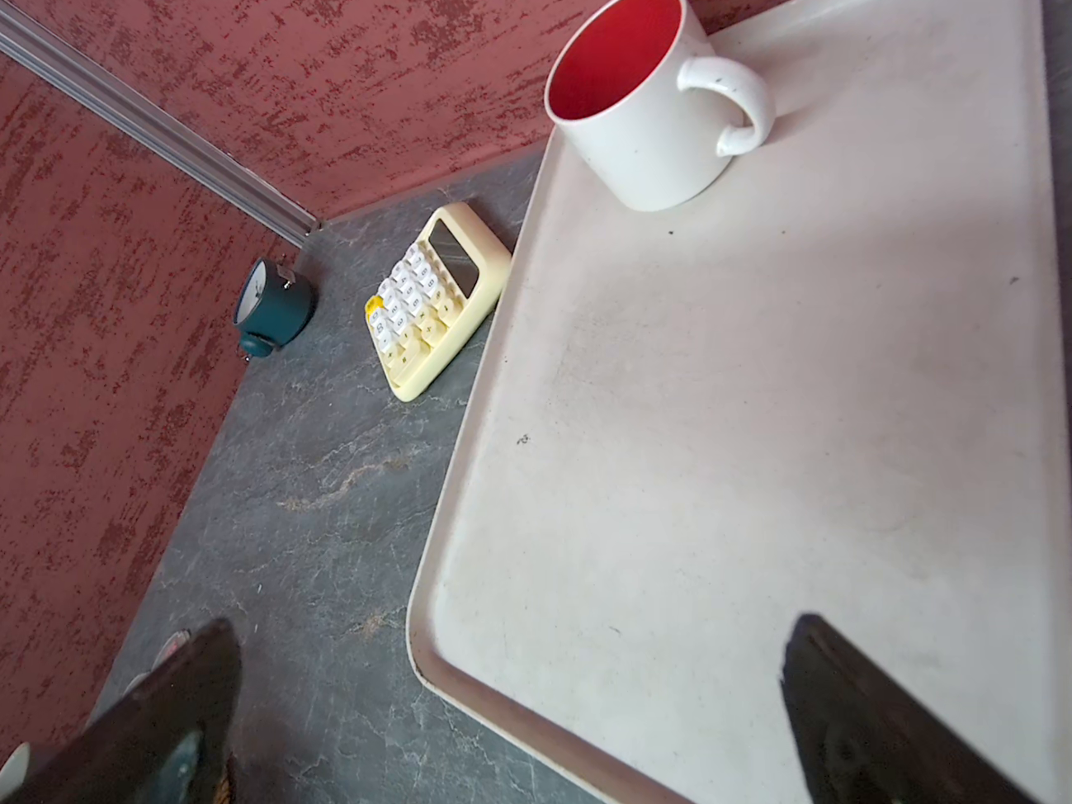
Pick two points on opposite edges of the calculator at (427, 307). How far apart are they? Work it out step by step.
Actual span ≈ 12.7 cm
Edge pixels: (382, 368), (486, 228)
Apparent span = √((486 - 382)² + (368 - 228)²) = 174 px
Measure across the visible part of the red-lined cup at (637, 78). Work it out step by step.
Actual span ≈ 11.0 cm
Edge pixels: (588, 21), (719, 173)
Apparent span = √((719 - 588)² + (173 - 21)²) = 201 px
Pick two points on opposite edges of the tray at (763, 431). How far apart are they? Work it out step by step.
Actual span ≈ 27.2 cm
Edge pixels: (468, 403), (1062, 376)
Apparent span = √((1062 - 468)² + (403 - 376)²) = 595 px
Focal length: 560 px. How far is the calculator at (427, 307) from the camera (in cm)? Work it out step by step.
Distance from the camera = focal length · actual span / apparent span = 560 · 12.7 / 174 = 40.9 cm
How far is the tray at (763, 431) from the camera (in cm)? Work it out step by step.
Distance from the camera = focal length · actual span / apparent span = 560 · 27.2 / 595 = 25.6 cm
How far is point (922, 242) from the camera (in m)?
0.228
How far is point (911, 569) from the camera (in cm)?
18.7
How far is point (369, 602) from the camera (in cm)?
36.1
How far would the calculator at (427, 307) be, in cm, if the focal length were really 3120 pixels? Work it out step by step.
Distance from the camera = focal length · actual span / apparent span = 3120 · 12.7 / 174 = 227.7 cm
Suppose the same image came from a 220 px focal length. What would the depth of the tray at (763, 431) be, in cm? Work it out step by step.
Distance from the camera = focal length · actual span / apparent span = 220 · 27.2 / 595 = 10.1 cm
